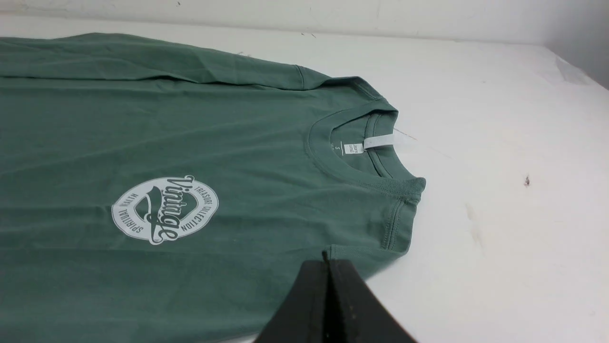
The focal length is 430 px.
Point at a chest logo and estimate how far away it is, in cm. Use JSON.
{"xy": [163, 210], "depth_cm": 35.4}
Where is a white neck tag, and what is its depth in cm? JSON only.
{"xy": [379, 141], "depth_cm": 47.1}
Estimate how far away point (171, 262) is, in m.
0.307
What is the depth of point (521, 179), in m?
0.426
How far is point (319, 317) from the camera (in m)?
0.086
